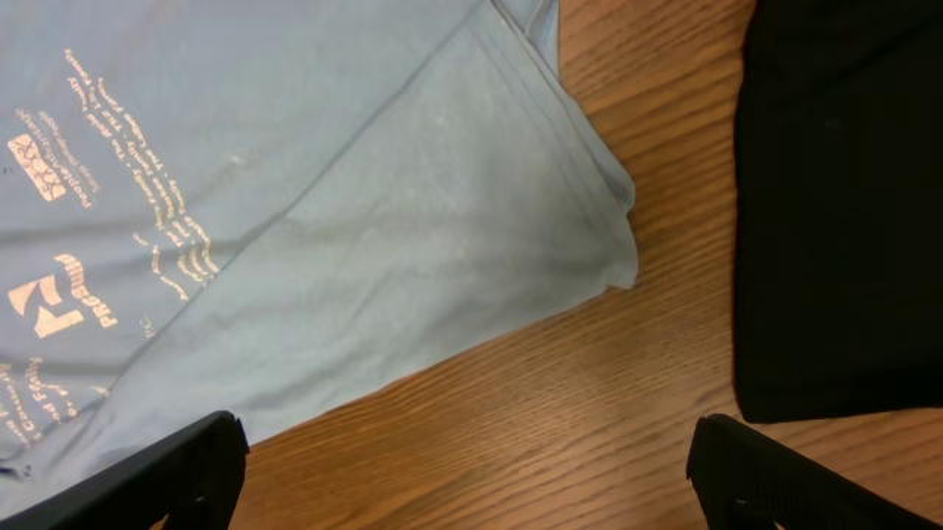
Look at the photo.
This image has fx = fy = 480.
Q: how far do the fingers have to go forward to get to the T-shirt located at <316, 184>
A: about 18.4 cm
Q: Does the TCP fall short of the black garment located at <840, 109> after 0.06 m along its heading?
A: yes
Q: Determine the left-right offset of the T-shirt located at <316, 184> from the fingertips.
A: left 8.4 cm
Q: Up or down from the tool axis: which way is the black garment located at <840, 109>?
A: up
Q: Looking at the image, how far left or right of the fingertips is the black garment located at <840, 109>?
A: right 16.4 cm
